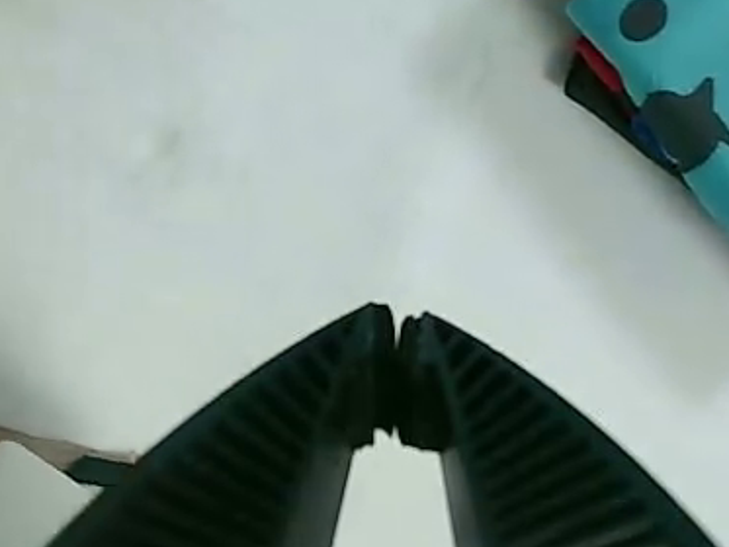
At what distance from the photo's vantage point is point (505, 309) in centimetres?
26.7

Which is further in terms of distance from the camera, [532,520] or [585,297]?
[585,297]

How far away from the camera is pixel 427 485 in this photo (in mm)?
278

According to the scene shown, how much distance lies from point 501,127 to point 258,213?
7.4 centimetres

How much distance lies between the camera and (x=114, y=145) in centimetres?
24.2

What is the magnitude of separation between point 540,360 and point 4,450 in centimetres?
15.4

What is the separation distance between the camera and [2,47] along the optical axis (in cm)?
23.2

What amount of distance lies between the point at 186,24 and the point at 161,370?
3.81 inches

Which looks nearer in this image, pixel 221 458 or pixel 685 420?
pixel 221 458

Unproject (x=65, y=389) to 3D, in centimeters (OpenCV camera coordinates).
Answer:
(-8.3, 3.2, 25.8)

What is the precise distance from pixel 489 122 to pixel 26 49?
0.124 meters

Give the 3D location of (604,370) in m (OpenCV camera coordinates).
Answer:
(0.076, 0.031, 0.276)

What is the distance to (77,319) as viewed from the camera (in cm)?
25.3

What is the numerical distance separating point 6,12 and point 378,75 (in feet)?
0.312

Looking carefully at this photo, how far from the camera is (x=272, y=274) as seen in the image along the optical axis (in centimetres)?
25.6

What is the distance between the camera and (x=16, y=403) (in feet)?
0.845

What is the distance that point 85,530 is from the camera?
9.4 cm

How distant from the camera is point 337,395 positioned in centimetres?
11.7

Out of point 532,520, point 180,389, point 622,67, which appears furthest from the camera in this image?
point 180,389

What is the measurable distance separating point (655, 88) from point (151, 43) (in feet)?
0.427

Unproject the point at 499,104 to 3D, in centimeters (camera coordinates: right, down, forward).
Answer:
(3.9, -4.9, 25.0)

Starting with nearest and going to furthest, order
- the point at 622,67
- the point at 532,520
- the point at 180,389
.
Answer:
the point at 532,520, the point at 622,67, the point at 180,389

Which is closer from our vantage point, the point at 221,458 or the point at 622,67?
the point at 221,458
